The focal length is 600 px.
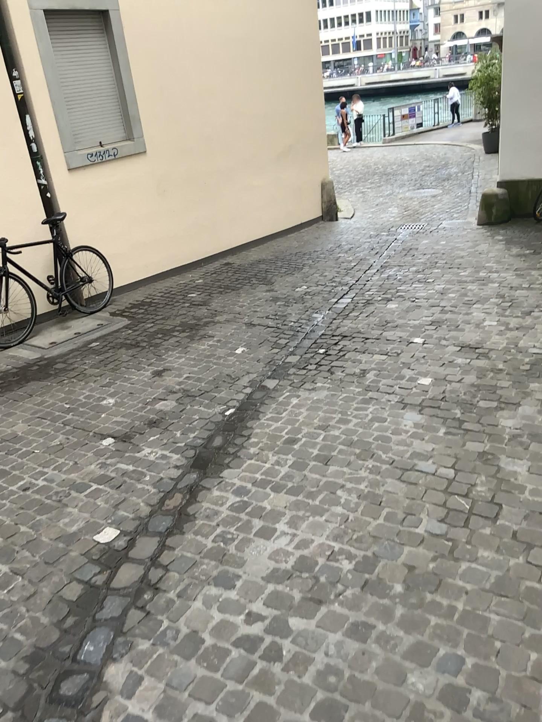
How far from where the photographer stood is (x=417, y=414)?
3.39 metres

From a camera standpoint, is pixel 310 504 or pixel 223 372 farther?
pixel 223 372

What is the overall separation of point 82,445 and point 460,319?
301 cm

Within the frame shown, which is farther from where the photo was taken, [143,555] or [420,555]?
[143,555]

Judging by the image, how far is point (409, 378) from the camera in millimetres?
3863

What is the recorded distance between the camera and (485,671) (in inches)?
69.7

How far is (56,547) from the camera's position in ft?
8.43

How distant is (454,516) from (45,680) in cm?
163

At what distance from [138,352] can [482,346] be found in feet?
8.64

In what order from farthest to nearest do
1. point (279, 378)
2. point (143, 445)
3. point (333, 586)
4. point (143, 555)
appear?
point (279, 378) > point (143, 445) > point (143, 555) > point (333, 586)

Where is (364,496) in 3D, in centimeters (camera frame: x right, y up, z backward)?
(42, -64, -269)

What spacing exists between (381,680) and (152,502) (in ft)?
4.57

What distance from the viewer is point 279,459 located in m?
3.08

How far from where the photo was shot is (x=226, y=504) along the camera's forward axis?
2744mm

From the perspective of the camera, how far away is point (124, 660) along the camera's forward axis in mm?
1975

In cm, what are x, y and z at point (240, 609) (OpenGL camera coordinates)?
(-11, -90, -212)

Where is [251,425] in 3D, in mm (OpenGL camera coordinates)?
(-107, -420, -3465)

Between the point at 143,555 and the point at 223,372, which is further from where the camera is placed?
the point at 223,372

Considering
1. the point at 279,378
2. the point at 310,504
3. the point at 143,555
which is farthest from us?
the point at 279,378

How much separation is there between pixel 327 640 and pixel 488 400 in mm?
1946

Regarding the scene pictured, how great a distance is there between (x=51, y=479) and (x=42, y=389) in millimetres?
1344

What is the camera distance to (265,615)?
208 cm

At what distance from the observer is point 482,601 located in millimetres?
2037
